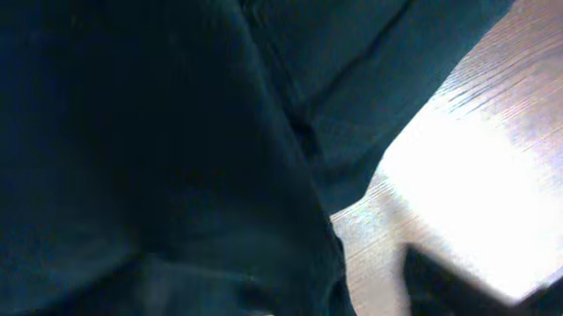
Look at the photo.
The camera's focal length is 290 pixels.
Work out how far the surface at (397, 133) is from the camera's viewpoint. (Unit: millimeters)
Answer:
210
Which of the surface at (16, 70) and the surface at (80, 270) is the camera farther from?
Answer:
surface at (80, 270)
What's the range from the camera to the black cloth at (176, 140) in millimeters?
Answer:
161
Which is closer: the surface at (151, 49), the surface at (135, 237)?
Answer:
surface at (151, 49)
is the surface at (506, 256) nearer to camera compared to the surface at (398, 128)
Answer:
No
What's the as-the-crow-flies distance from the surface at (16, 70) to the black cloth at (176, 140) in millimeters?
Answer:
81
